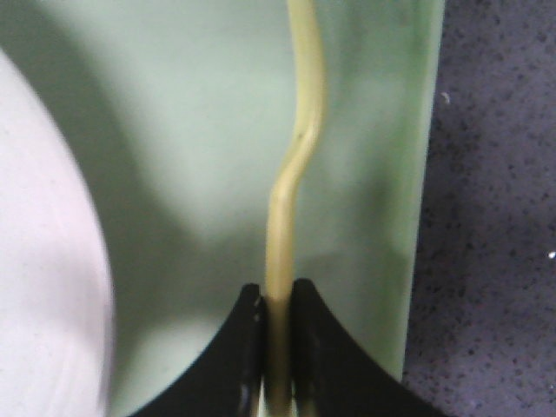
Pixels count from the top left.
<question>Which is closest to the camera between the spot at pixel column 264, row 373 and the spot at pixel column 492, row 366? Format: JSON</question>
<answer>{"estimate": "spot at pixel column 264, row 373"}</answer>
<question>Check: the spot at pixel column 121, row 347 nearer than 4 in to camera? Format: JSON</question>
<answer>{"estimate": false}</answer>
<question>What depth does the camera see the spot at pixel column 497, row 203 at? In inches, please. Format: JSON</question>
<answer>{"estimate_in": 5.5}</answer>
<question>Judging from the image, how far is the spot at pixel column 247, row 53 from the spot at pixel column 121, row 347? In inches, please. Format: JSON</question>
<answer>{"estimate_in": 3.9}</answer>
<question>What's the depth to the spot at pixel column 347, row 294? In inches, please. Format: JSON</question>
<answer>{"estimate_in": 5.4}</answer>
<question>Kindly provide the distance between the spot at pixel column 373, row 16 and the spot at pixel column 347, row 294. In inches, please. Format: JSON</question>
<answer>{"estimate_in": 3.4}</answer>
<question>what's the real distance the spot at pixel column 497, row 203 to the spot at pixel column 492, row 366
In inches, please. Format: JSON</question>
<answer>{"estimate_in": 2.2}</answer>
